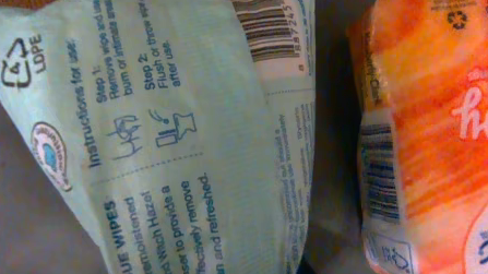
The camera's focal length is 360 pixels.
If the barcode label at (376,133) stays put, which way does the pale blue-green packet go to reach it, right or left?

right

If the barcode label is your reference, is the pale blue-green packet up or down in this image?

up

